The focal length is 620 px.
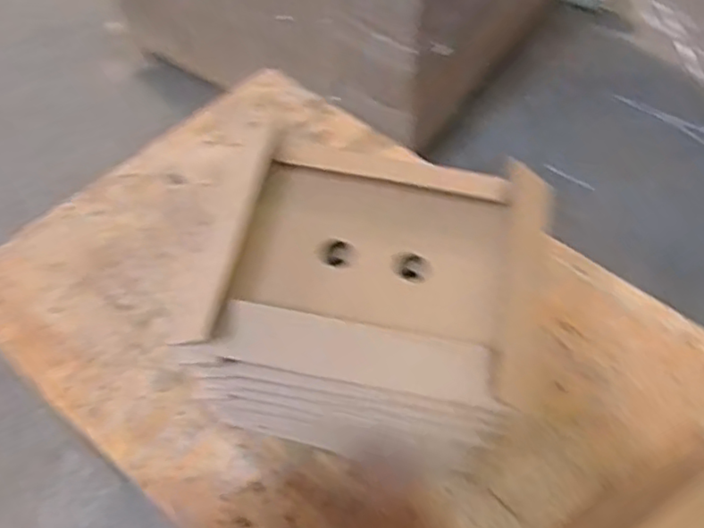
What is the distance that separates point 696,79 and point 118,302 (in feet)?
7.645

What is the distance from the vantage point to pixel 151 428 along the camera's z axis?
2.328ft

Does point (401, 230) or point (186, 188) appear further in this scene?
point (186, 188)

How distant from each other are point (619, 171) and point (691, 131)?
0.274m

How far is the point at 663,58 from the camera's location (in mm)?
2379

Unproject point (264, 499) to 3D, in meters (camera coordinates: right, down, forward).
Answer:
(-0.096, 0.256, 0.659)

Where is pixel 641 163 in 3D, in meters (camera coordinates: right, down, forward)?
(1.089, -0.379, 2.314)

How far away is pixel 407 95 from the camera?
1651 millimetres

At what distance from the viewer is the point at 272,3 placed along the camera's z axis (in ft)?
5.973

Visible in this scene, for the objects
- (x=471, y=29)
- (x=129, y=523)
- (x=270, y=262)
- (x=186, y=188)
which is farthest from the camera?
(x=471, y=29)

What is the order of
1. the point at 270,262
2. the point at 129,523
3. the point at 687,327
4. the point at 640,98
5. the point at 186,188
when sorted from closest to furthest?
1. the point at 270,262
2. the point at 687,327
3. the point at 186,188
4. the point at 129,523
5. the point at 640,98

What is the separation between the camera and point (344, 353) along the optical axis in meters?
0.519

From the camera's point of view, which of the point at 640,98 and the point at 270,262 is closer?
the point at 270,262

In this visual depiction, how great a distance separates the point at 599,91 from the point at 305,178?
87.15 inches

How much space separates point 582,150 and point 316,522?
216.6 cm

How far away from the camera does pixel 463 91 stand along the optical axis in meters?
2.029

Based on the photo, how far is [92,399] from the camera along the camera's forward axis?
0.726 m

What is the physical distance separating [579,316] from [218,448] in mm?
471

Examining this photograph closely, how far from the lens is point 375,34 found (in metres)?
1.545

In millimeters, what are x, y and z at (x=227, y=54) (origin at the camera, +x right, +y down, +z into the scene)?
(-404, -680, 2060)

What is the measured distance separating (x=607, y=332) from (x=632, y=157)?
5.932 ft

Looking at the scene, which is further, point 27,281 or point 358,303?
point 27,281

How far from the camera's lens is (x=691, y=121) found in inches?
89.99
